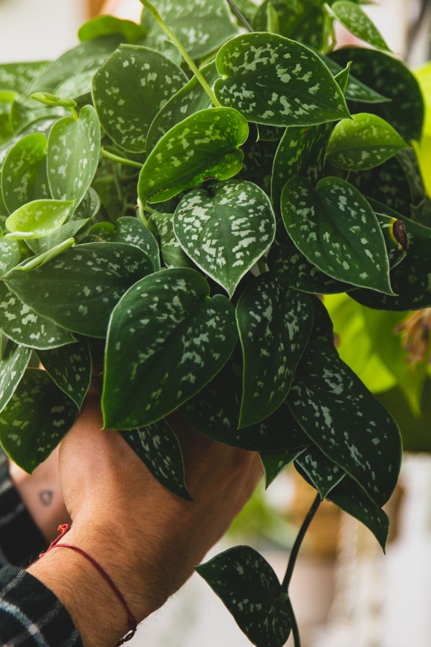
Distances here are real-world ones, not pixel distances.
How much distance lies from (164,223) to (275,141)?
0.25ft

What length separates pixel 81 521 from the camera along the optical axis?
54cm

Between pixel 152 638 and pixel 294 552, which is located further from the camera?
pixel 152 638

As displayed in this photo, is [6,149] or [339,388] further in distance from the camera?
[6,149]

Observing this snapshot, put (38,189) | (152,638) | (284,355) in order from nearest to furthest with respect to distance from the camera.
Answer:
(284,355) < (38,189) < (152,638)

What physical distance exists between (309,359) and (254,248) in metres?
0.08

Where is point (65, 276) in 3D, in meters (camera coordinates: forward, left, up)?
(0.46, 0.08, 0.02)

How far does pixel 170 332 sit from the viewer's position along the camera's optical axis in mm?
440

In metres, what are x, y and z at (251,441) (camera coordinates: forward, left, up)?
(0.49, -0.02, -0.06)

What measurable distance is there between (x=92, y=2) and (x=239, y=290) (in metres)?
2.04

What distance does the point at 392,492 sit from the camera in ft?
1.45

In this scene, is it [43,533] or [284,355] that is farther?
[43,533]

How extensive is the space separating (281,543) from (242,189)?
5.75 ft

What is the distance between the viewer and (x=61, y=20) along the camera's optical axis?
238 centimetres

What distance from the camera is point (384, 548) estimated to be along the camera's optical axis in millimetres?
455

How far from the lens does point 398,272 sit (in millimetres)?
496

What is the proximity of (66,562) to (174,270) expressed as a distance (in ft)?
0.62

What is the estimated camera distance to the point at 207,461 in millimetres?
537

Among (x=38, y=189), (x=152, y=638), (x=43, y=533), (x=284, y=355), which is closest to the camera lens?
(x=284, y=355)

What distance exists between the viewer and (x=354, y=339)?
69 centimetres

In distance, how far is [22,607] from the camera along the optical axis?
0.52 m

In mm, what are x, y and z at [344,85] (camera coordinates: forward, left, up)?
(481, -70, 129)

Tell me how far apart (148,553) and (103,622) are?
0.05 metres
